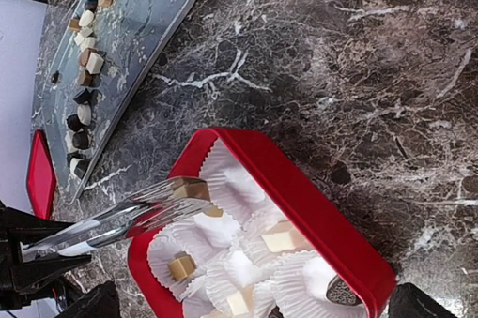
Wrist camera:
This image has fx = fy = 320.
**Suppose a camera move to centre the red box located at (342, 246) is too small. Which side of centre will the red box located at (342, 246) still be on, left or right?**
right

**The tray located at (133, 28) should sit in the middle of the final image. Trimming is not allowed, only adding canvas: which side, right or left?**
left

